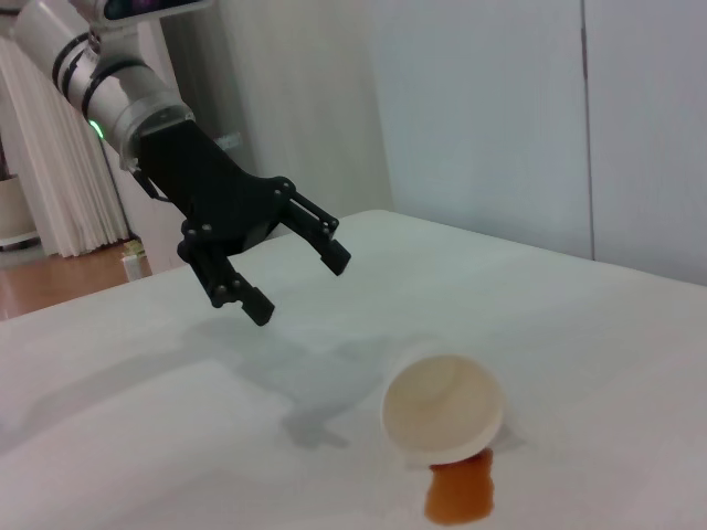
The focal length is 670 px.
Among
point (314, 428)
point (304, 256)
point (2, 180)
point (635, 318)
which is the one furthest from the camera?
point (2, 180)

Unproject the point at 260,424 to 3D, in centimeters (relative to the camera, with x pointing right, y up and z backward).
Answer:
(-7.3, -11.5, -48.8)

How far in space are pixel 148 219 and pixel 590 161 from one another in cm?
201.9

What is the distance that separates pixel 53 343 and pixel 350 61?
822 millimetres

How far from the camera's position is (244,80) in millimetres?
1706

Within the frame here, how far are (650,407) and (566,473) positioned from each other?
9.0 cm

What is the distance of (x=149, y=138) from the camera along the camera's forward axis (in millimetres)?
429

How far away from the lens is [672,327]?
53.8 centimetres

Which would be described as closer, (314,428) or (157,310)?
(314,428)

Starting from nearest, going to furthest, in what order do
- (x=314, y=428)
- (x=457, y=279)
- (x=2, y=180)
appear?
(x=314, y=428) < (x=457, y=279) < (x=2, y=180)

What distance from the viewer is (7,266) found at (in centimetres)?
367.4

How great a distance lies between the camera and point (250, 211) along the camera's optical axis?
42.1cm

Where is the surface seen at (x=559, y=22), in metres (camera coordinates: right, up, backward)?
(0.189, 0.233, -0.644)

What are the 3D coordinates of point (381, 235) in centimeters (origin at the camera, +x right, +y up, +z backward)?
(2.7, 4.1, -88.5)

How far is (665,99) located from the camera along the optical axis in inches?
22.71

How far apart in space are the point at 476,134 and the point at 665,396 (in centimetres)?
42.5

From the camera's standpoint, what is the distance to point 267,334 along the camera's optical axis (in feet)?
2.095

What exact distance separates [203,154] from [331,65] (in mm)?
977

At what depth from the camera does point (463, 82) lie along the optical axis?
2.572 feet

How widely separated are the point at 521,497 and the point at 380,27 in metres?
0.678

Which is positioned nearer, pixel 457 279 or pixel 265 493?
pixel 265 493

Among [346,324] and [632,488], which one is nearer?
[632,488]

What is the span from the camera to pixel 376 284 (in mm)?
721
